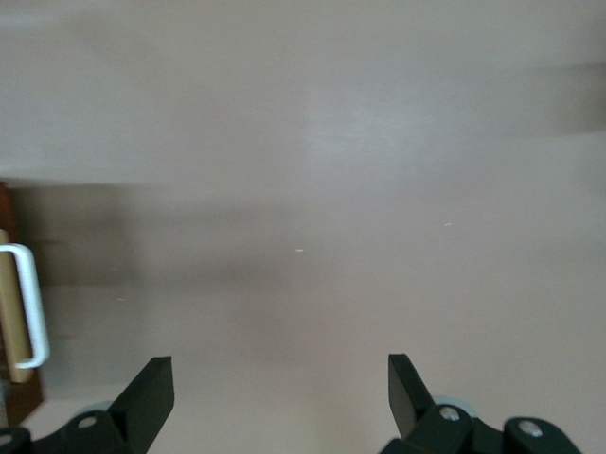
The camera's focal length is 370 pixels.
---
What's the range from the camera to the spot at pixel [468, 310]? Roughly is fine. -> 62 centimeters.
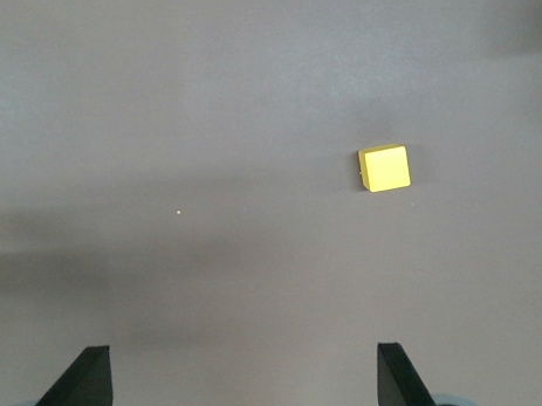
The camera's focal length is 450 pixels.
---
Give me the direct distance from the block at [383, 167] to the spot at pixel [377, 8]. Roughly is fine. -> 20 centimeters.
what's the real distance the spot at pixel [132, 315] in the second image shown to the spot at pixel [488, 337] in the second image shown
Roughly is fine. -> 50 centimeters.
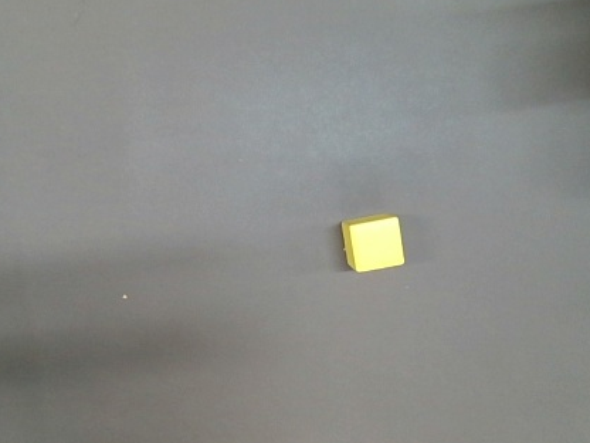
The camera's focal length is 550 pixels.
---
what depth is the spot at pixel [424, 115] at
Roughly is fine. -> 61 centimeters.
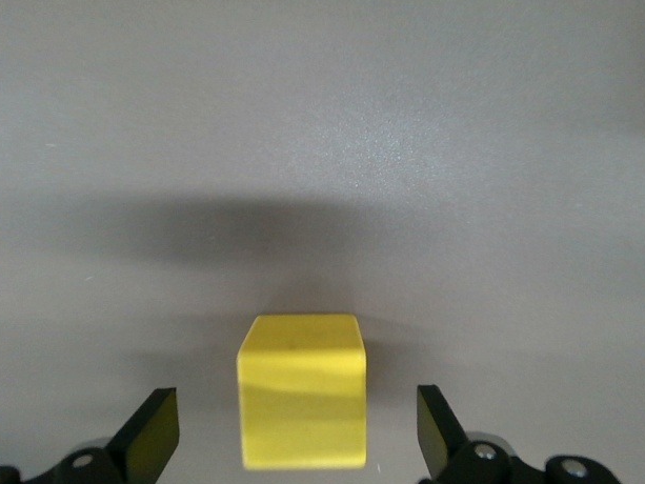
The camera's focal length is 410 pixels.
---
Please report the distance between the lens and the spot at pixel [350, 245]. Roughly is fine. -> 20 centimeters.
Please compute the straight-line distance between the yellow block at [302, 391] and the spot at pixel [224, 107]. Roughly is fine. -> 13 centimeters.
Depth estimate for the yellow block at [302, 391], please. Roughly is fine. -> 15 centimeters.
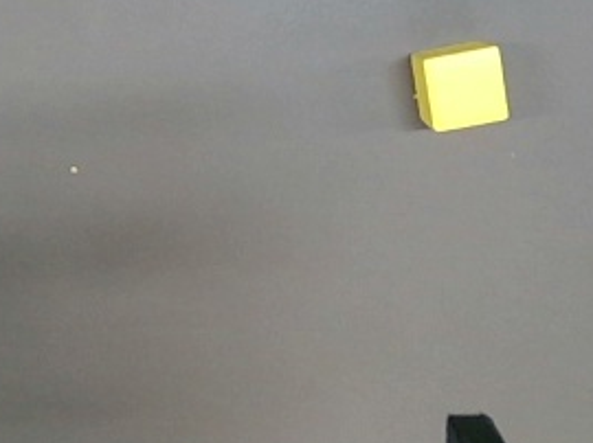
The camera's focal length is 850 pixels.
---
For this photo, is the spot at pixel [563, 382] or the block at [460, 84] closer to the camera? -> The block at [460, 84].
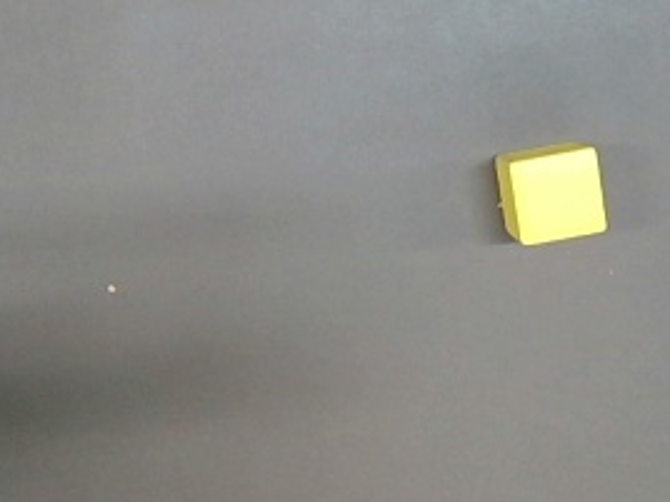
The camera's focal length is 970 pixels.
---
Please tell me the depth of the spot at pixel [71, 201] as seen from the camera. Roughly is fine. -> 60 centimeters.
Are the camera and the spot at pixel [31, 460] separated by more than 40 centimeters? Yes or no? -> Yes.
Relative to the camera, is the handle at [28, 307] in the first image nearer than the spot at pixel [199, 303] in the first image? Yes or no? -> Yes.
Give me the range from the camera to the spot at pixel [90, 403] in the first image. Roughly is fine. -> 66 centimeters.
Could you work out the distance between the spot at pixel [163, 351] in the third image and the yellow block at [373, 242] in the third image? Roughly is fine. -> 26 centimeters.
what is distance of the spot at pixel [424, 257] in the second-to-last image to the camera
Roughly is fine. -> 63 centimeters.
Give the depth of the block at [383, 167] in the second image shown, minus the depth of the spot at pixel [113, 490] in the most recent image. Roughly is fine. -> -8 centimeters.
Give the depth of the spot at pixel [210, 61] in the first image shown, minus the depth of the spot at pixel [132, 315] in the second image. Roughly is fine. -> -8 centimeters.
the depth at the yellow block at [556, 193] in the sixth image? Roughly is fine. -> 55 centimeters.
